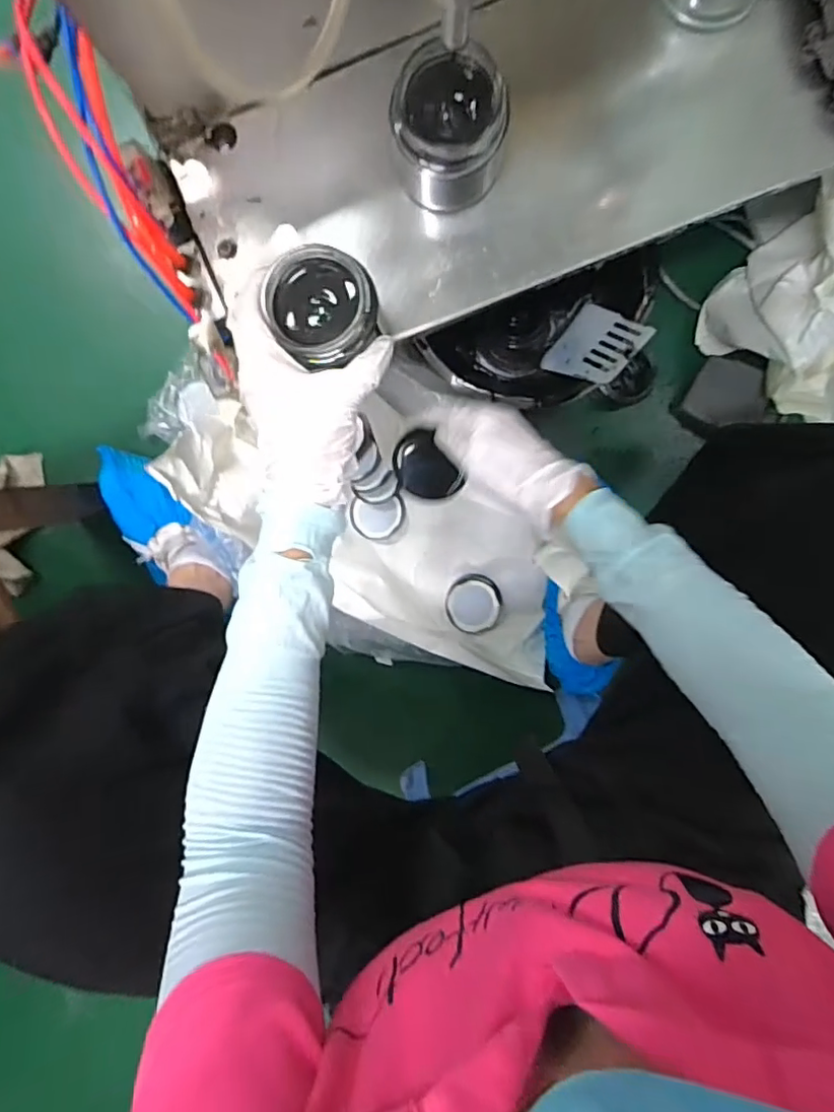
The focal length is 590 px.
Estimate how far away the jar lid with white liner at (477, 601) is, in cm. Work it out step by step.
Opposite edges: (473, 574), (473, 635)
True size ≈ 7.6 cm
Apparent size = 635 - 574 = 61 px
Distance from the camera = focal length * true size / apparent size = 590 * 7.6 / 61 = 73.5 cm
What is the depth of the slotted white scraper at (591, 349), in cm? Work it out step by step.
Opposite edges: (541, 367), (655, 331)
True size ≈ 13.2 cm
Apparent size = sqrt((655 - 541)^2 + (367 - 331)^2) = 120 px
Distance from the camera = focal length * true size / apparent size = 590 * 13.2 / 120 = 64.9 cm
